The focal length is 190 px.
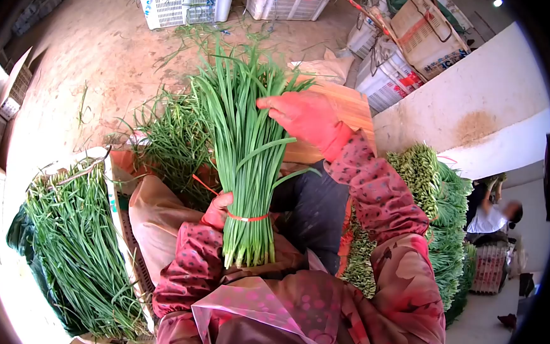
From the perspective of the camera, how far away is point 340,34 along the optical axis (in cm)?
131.5

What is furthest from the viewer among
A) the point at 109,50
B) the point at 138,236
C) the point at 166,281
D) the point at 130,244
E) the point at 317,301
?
the point at 109,50

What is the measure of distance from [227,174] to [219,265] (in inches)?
8.15

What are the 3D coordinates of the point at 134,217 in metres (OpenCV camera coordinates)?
(-0.308, 0.098, 0.334)

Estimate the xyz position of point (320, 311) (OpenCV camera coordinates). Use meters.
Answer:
(0.064, 0.186, 0.206)

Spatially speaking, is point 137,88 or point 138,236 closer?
point 138,236

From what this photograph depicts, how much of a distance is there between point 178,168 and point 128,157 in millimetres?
287

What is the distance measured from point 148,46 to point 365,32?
61.56 inches

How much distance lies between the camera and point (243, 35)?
3.597 feet

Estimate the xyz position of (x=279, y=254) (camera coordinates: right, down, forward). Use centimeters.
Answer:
(1.3, 19.6, 43.2)

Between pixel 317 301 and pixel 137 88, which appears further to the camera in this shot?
pixel 137 88

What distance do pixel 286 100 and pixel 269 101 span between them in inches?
1.17

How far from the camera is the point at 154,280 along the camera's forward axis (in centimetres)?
34.1

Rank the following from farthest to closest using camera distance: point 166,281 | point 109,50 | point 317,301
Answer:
point 109,50 → point 166,281 → point 317,301

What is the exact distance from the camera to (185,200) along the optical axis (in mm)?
769

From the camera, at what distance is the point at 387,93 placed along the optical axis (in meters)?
1.017

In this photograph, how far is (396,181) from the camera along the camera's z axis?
282mm

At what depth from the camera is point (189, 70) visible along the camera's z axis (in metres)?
0.903

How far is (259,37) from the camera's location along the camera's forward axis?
3.560 ft

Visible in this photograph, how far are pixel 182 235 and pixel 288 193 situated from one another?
0.372 meters

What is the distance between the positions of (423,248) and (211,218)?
0.409 m

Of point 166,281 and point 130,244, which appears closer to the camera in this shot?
point 166,281

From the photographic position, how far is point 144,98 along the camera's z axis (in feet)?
2.681
